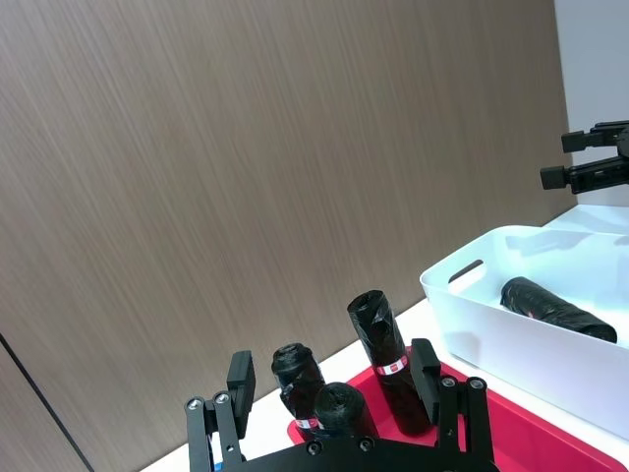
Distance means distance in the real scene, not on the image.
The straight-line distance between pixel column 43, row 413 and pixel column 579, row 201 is 0.998 meters.
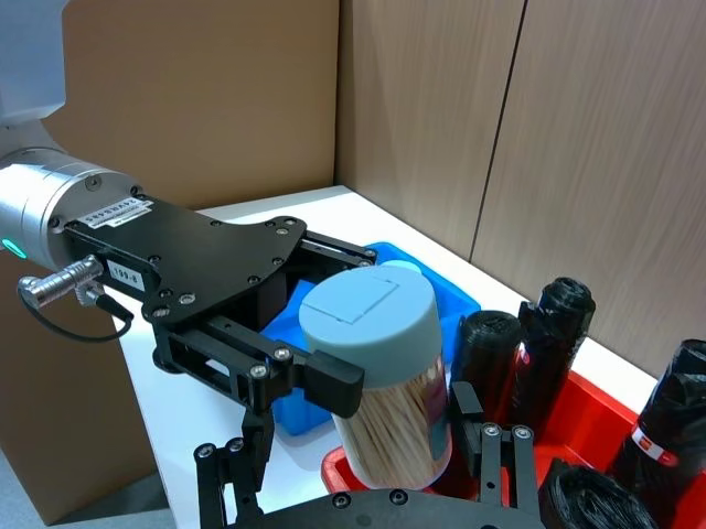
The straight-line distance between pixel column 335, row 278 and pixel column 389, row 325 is 0.027 meters.
